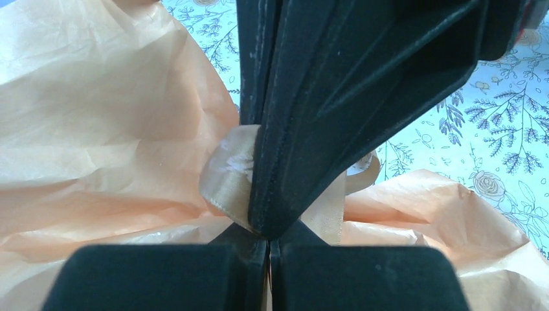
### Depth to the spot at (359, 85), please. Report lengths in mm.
68 mm

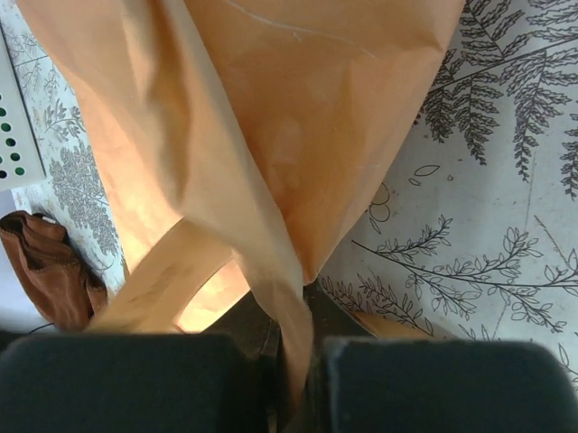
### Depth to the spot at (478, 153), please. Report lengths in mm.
121 mm

